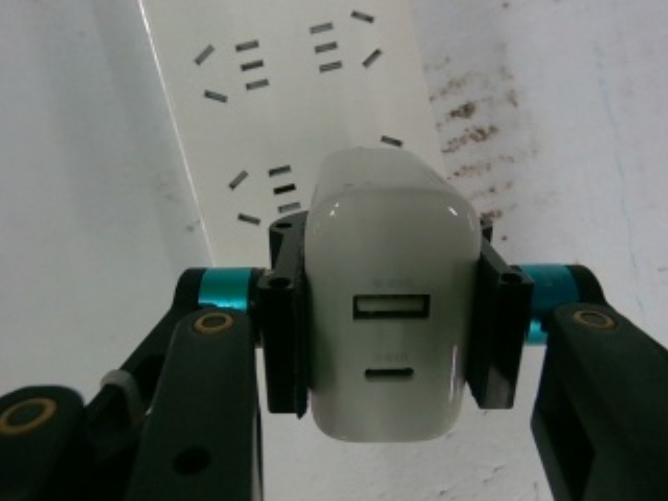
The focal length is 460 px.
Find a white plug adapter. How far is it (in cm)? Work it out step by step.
Position in the image: (391, 234)
Endpoints: (312, 295), (472, 295)
Size in the image = 472 − 312 = 160 px
Physical size ≈ 3.1 cm
Distance from the camera = focal length × physical size / size in the image = 460 × 3.1 / 160 = 8.9 cm
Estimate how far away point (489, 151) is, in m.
0.187
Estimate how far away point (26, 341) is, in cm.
18.5
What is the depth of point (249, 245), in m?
0.157
